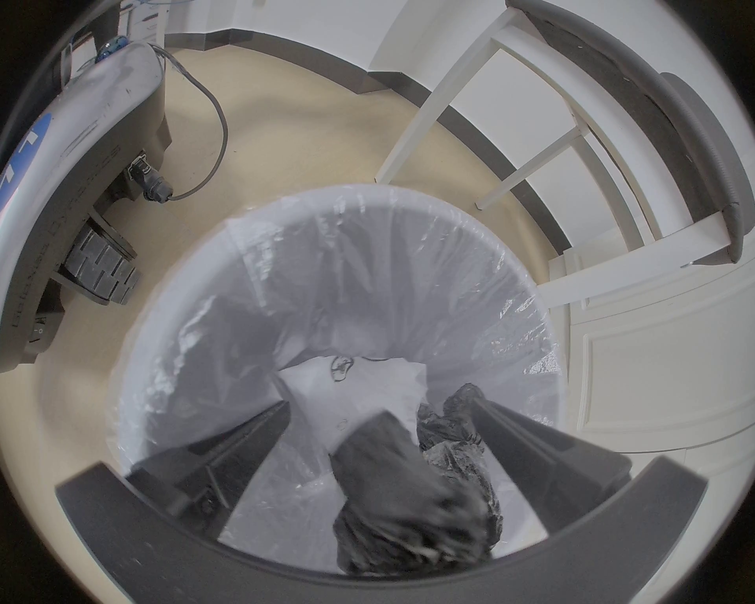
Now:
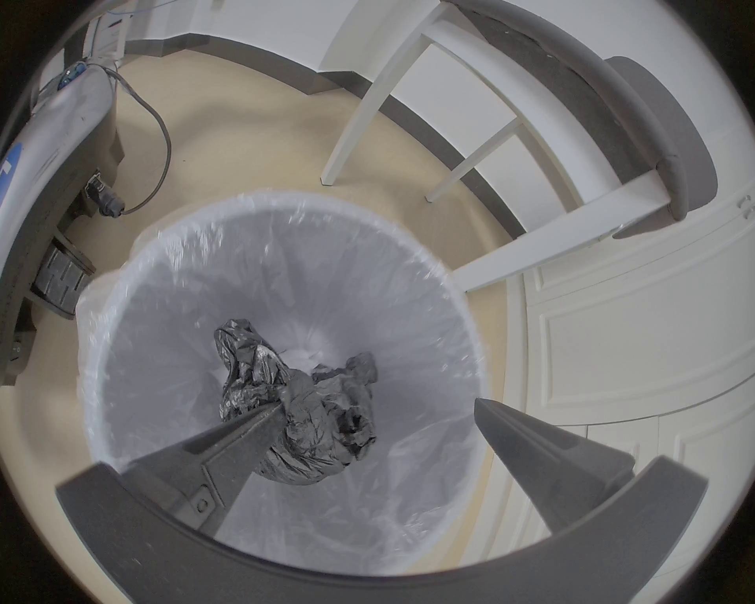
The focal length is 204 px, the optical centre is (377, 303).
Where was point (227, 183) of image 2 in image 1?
[281, 176]
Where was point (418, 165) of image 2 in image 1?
[468, 171]
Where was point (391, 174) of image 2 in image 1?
[443, 178]
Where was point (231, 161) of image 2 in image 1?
[285, 154]
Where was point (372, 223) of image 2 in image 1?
[483, 234]
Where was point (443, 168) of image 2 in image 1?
[493, 176]
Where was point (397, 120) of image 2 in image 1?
[447, 125]
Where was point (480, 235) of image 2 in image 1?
[527, 245]
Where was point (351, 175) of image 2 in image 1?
[405, 178]
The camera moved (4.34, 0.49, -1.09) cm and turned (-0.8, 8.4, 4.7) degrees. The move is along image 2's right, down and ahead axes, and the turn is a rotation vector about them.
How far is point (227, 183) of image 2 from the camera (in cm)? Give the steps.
Match in image 1: (281, 176)
Lens distortion: too large to triangulate
Estimated depth ≈ 30.0 cm
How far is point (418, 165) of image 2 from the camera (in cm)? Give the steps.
Match in image 1: (468, 171)
Lens distortion: too large to triangulate
Estimated depth ≈ 69.7 cm
